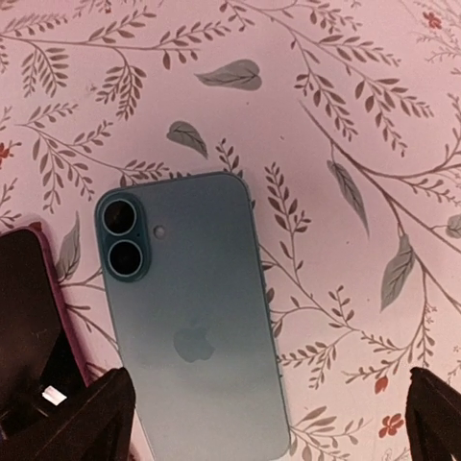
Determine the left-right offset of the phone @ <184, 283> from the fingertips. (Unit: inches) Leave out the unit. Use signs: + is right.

-1.5

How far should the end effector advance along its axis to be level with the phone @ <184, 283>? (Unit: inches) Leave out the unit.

2.1

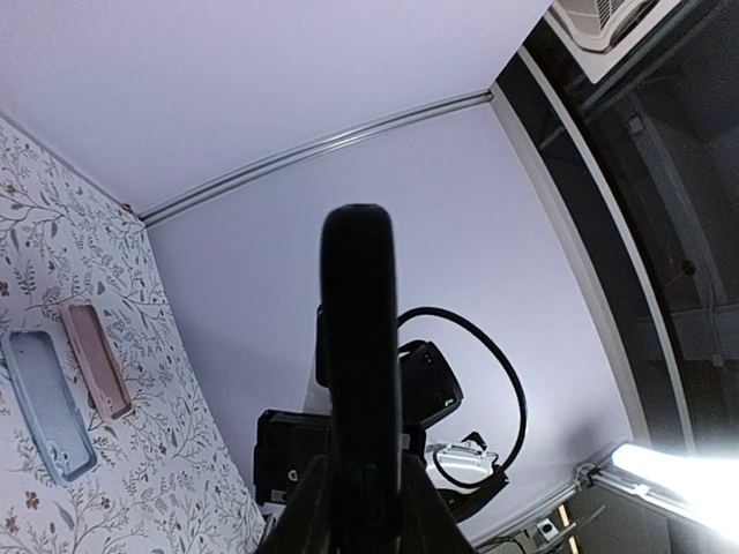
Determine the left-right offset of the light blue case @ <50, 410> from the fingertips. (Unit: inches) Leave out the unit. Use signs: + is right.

-11.9

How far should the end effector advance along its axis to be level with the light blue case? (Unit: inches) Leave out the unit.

5.1

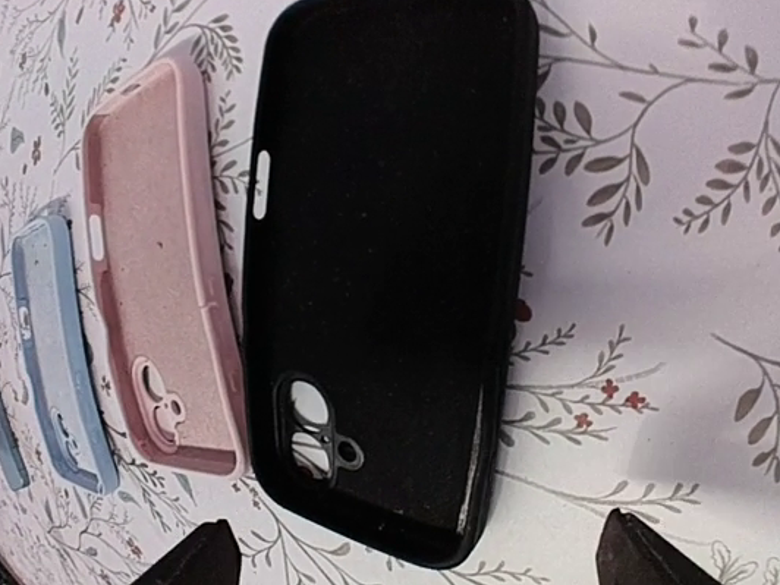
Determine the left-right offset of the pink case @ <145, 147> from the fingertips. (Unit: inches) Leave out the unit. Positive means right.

-4.0

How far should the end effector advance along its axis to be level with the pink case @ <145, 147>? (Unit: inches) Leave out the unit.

4.4

